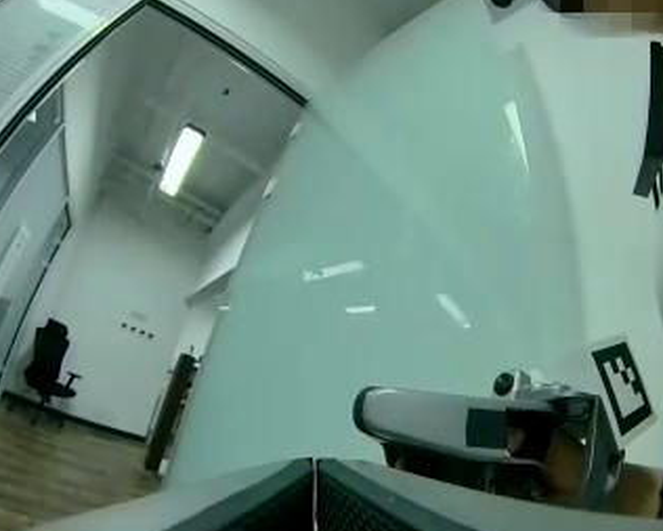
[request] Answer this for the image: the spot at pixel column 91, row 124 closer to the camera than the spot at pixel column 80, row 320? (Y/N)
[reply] Y
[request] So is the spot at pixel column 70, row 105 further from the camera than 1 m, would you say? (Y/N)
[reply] Y
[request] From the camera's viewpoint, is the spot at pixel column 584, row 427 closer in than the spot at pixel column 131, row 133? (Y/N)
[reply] Y
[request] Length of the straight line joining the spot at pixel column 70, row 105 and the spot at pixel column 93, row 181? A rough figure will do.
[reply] 1.9 m
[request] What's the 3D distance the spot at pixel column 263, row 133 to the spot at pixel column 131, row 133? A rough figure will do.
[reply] 1.7 m
